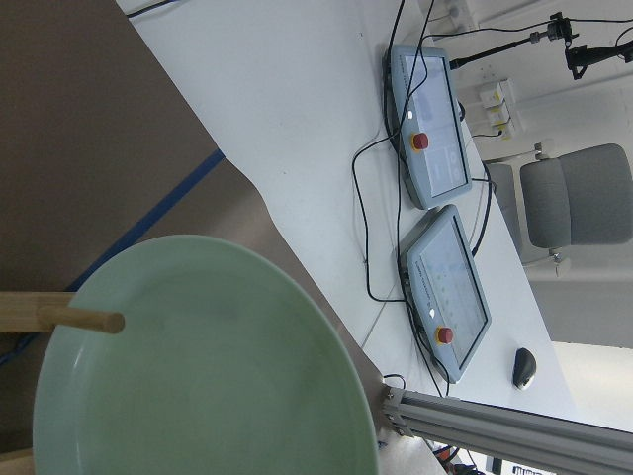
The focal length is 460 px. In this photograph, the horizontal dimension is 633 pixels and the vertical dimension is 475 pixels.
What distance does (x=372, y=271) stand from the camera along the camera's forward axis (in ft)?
2.537

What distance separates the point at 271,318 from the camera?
0.673 feet

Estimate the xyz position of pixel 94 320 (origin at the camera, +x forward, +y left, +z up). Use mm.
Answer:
(188, 91, -33)

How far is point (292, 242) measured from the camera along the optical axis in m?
0.640

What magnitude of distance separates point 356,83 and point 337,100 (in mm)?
67

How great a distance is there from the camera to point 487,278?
3.689ft

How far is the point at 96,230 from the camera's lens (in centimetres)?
34.3

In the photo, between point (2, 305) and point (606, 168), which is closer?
point (2, 305)

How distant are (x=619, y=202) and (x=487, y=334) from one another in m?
1.397

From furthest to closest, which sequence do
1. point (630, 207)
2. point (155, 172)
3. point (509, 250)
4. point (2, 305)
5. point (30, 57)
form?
1. point (630, 207)
2. point (509, 250)
3. point (155, 172)
4. point (30, 57)
5. point (2, 305)

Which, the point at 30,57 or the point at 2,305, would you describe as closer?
the point at 2,305

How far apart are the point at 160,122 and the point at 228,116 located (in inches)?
7.57

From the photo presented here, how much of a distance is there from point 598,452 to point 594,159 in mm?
2007

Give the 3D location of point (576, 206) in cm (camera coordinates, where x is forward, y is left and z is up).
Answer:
(218.4, -123.7, 15.8)

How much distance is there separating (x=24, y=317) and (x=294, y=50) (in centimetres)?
54.4

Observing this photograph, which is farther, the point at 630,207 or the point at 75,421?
the point at 630,207

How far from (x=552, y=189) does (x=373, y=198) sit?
172.2 centimetres

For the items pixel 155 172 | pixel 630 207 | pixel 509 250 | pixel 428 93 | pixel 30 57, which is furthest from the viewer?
pixel 630 207

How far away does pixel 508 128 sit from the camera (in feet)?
8.045

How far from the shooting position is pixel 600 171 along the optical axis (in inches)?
81.52

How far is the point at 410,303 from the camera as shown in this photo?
0.834 m

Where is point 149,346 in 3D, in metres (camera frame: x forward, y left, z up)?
(0.234, 0.085, -0.055)

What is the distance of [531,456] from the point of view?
47.6 cm
